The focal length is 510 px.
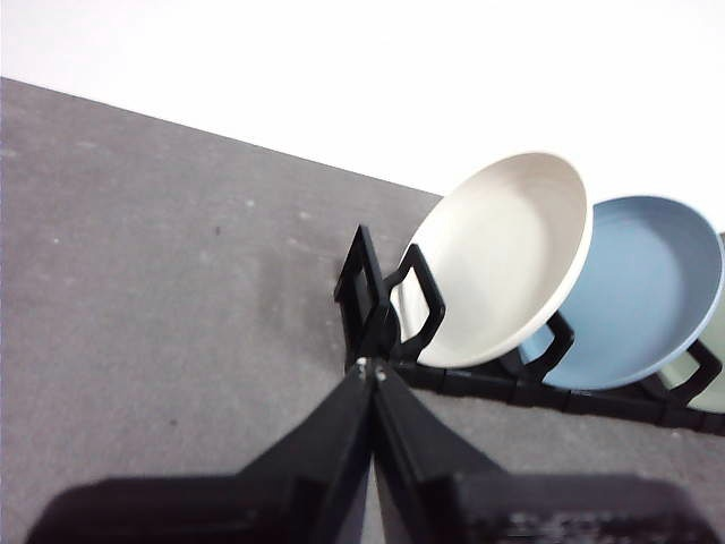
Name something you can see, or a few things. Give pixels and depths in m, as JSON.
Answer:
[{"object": "rack", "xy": [385, 297], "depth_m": 0.372}]

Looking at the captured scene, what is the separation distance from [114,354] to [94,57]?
0.50 meters

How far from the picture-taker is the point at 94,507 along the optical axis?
5.4cm

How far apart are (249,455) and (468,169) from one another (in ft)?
2.08

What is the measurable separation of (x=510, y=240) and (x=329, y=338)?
17.6 centimetres

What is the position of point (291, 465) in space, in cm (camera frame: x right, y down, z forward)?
(-1.3, 3.0, 8.1)

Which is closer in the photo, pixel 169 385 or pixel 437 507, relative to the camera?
pixel 437 507

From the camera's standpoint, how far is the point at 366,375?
0.390ft

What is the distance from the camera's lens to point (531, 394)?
0.45 m

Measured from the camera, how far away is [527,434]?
42.2 cm

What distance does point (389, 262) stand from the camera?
23.35 inches

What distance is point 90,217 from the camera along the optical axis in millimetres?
468

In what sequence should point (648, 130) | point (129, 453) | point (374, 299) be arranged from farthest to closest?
1. point (648, 130)
2. point (374, 299)
3. point (129, 453)

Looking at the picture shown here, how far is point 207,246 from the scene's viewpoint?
19.41 inches

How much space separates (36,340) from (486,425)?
0.33 metres

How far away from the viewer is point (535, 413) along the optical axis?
1.478 feet

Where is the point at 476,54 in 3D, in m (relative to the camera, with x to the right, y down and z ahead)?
(0.150, -0.313, 0.740)

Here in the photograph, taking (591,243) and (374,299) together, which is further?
(591,243)
